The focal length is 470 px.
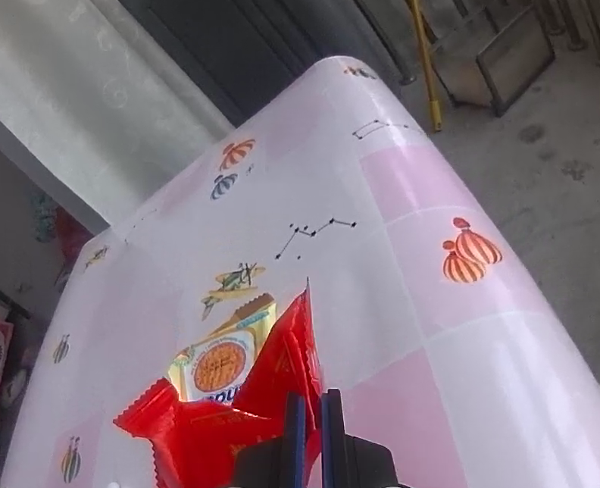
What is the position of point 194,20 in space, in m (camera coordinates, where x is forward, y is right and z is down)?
(0.887, -0.224, -0.475)

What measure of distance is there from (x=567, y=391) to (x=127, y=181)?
943 millimetres

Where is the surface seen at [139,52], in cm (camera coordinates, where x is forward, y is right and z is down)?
(87.6, -33.4, -40.5)

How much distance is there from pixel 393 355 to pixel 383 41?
1.45 metres

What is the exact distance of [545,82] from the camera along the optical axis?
3.441 feet

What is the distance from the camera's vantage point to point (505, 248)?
0.811 ft

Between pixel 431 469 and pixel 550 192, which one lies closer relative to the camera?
pixel 431 469

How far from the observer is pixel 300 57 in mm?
945

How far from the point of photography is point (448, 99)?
4.185 feet

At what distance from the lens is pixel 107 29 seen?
824mm

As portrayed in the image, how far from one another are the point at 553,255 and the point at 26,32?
108.3 centimetres

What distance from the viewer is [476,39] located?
1.11 m

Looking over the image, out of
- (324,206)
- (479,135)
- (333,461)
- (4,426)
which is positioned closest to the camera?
(333,461)

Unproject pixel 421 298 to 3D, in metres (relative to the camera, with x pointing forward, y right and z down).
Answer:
(0.231, 0.062, 0.027)

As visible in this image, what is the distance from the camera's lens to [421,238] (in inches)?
10.34

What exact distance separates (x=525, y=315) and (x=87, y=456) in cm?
35.1

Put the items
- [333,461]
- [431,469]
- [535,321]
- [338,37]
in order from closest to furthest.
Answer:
[333,461] < [431,469] < [535,321] < [338,37]

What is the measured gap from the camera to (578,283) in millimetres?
651

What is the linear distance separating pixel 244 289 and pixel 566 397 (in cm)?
24.1

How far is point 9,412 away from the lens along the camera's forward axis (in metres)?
1.83

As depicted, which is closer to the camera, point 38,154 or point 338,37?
point 38,154

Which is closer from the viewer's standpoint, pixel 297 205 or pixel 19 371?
pixel 297 205

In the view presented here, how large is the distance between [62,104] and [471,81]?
960 mm
